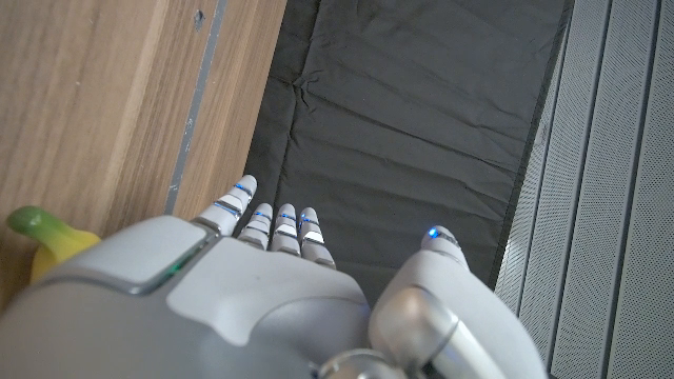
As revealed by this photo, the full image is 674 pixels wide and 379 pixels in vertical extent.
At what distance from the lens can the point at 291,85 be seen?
1.966ft

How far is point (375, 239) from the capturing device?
68.1 centimetres

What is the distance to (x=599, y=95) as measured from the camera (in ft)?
4.128

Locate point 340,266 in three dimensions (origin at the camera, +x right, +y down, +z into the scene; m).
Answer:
(0.023, 0.187, 0.658)

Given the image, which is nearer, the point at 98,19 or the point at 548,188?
the point at 98,19

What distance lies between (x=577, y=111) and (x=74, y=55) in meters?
1.992

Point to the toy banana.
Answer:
(47, 247)

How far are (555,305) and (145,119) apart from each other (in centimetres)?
177.6

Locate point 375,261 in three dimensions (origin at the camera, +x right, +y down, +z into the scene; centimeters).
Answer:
(12.6, 18.0, 68.5)

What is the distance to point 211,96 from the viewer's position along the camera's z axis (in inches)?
10.35

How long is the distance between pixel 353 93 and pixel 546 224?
1.441 metres

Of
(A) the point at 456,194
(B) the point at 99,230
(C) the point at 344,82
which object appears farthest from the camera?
(A) the point at 456,194

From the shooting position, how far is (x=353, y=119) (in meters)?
0.648

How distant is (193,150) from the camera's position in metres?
0.252

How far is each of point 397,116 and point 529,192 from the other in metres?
1.338

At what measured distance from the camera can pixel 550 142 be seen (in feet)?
4.705

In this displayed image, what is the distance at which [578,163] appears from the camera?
4.174ft

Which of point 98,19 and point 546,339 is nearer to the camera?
point 98,19
